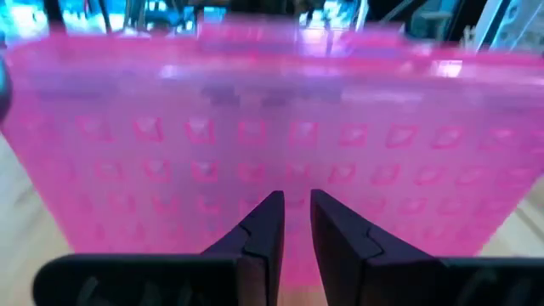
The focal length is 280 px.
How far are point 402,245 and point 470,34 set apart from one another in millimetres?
614

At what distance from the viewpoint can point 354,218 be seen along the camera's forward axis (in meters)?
0.078

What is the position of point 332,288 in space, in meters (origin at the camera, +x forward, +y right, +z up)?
(0.079, 0.017, -0.038)

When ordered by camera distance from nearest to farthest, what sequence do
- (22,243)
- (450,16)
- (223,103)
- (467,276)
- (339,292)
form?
(467,276) < (339,292) < (223,103) < (22,243) < (450,16)

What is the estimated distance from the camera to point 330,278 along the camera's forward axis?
0.081 m

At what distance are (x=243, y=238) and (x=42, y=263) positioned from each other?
8.26 inches

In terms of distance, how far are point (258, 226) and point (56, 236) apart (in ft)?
0.725

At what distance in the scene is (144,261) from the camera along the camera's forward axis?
0.113 ft

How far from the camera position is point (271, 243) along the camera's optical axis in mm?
65

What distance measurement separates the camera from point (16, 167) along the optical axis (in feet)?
0.905

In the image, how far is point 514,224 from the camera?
25.1cm

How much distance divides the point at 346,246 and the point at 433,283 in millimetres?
31

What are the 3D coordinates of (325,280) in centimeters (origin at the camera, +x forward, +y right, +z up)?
(8.6, 1.6, -3.9)

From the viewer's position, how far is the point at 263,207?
8.7 centimetres

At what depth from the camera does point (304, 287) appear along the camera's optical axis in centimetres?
18.6

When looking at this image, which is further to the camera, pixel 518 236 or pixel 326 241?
pixel 518 236

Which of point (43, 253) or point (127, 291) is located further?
point (43, 253)
